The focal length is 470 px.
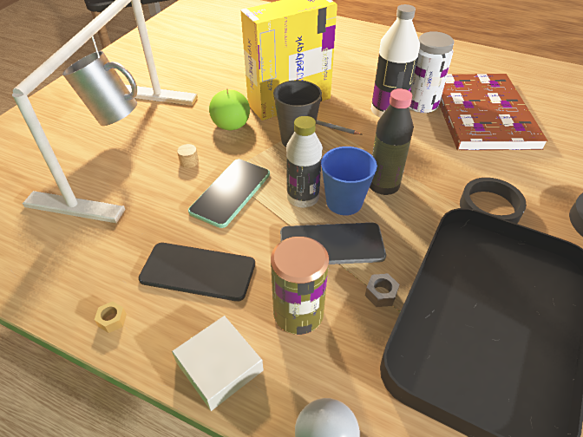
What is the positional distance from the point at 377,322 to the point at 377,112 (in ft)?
1.515

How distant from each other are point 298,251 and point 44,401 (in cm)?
96.3

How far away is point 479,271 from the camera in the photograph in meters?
0.656

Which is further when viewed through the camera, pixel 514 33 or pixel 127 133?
pixel 514 33

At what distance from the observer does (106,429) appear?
1.102m

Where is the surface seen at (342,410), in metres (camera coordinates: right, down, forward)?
(0.051, 0.193, 0.470)

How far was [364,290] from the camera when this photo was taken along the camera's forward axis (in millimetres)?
641

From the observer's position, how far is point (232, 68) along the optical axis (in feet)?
3.426

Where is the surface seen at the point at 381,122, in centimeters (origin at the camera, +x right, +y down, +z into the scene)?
(13.2, -14.1, 68.7)

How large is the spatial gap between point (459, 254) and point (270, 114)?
44.6cm

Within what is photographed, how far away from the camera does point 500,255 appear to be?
67.6 cm

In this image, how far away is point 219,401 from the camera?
1.738 feet

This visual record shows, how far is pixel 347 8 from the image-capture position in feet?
3.939

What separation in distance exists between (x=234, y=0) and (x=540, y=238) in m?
1.025

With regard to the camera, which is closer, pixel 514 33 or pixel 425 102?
pixel 425 102

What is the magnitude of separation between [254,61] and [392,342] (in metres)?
0.536

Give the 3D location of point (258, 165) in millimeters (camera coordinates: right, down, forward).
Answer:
(-58, -93, 816)

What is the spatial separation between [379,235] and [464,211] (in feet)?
0.440

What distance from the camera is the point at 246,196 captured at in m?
0.751

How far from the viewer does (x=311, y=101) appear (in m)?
0.829
